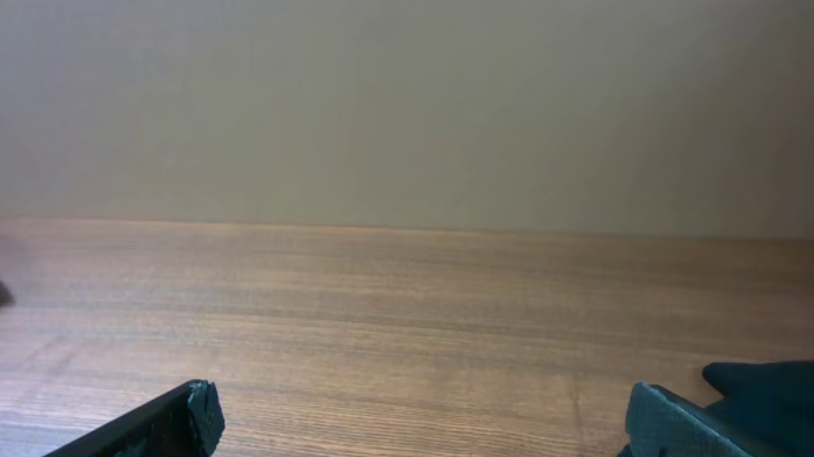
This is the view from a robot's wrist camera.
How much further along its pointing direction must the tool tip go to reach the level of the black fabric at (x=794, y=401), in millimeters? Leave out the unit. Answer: 162
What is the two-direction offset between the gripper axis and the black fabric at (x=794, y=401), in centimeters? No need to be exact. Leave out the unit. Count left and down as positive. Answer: (-26, 16)
